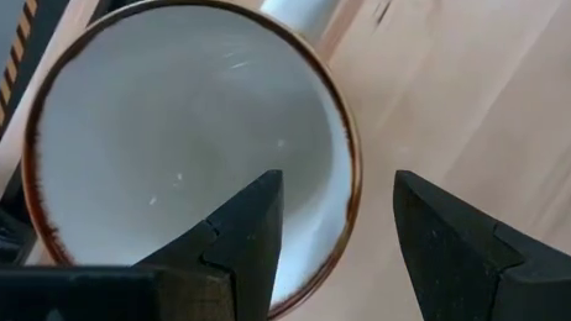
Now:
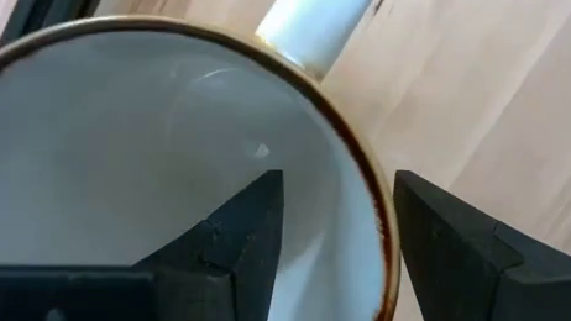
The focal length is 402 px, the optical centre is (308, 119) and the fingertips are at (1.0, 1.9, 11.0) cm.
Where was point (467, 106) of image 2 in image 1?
[460, 104]
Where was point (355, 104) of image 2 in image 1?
[362, 102]
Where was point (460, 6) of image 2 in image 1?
[451, 18]
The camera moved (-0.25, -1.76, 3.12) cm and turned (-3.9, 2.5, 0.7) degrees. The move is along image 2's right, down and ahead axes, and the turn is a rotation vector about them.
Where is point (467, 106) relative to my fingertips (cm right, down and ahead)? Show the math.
Same point in image 1: (460, 104)
Lens distortion: small
Without the rotation = (460, 104) rotated by (3.9, -2.5, -0.7) degrees = (441, 75)
Shift in y = 75 − 106 = -31 px
Pixels from centre = 75 − 119 = -44 px
Depth = (focal length × move down − pixels from centre × move ahead) ÷ shift = (402 × (-1.76) − (-44) × 3.12) ÷ (-31) = (-707.52 − (-137.28)) ÷ (-31) = -570.24 ÷ (-31) = 18.4 cm
Right of the camera = (x − centre x) × depth ÷ focal length = (467 − 308) × 18.4 ÷ 402 = 7.3 cm
Down from the camera = (y − centre y) × depth ÷ focal length = (106 − 119) × 18.4 ÷ 402 = -0.6 cm
From the fingertips = (right, down, depth) − fingertips = (7.3, -0.6, 18.4) − (1.0, 1.9, 11.0) = (6.3, -2.5, 7.4) cm
Between the fingers? no
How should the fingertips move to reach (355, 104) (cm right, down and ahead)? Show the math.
Same point in image 1: (362, 102)
Lens distortion: small
Without the rotation = (362, 102) rotated by (3.9, -2.5, -0.7) degrees = (344, 74)
Shift in y = 74 − 104 = -30 px
Pixels from centre = 74 − 119 = -45 px
Depth = (focal length × move down − pixels from centre × move ahead) ÷ shift = (402 × (-1.76) − (-45) × 3.12) ÷ (-30) = (-707.52 − (-140.4)) ÷ (-30) = -567.12 ÷ (-30) = 18.9 cm
Right of the camera = (x − centre x) × depth ÷ focal length = (355 − 308) × 18.9 ÷ 402 = 2.2 cm
Down from the camera = (y − centre y) × depth ÷ focal length = (104 − 119) × 18.9 ÷ 402 = -0.7 cm
From the fingertips = (right, down, depth) − fingertips = (2.2, -0.7, 18.9) − (1.0, 1.9, 11.0) = (1.2, -2.6, 7.9) cm
Between the fingers? no
